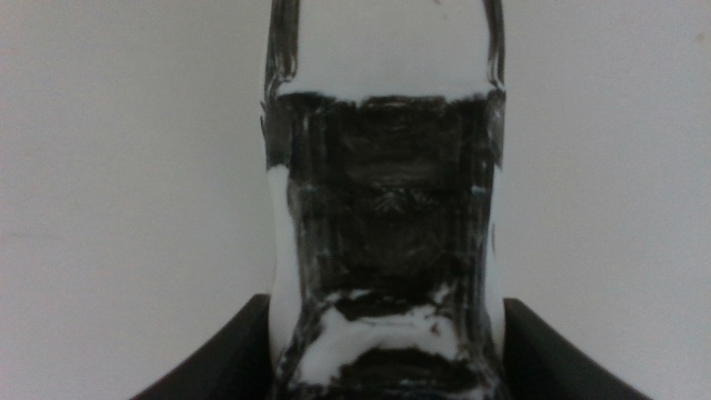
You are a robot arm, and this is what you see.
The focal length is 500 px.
Of the shoe near (382, 222) and the spot at (517, 63), the one nearer the lens is the shoe near (382, 222).
A string stretched from the shoe near (382, 222) to the spot at (517, 63) would measure 0.09 metres.
Of the two, the spot at (506, 377) and the spot at (517, 19), the one nearest the camera is the spot at (506, 377).
Depth comparison of the spot at (250, 355) and the spot at (557, 305): the farther is the spot at (557, 305).
The range offset of the spot at (67, 238) beyond the spot at (564, 351) is 0.07 metres.
